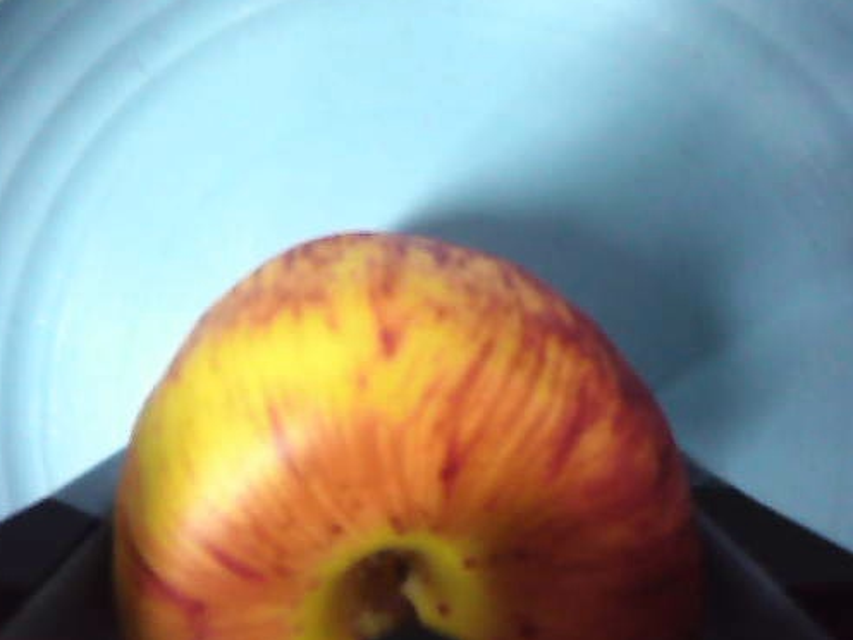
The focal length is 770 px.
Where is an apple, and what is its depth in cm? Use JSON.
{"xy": [405, 468], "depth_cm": 8.0}
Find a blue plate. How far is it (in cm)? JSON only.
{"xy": [97, 176], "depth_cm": 14.4}
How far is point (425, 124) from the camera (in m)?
0.137
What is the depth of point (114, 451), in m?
0.118
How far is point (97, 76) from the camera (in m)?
0.135
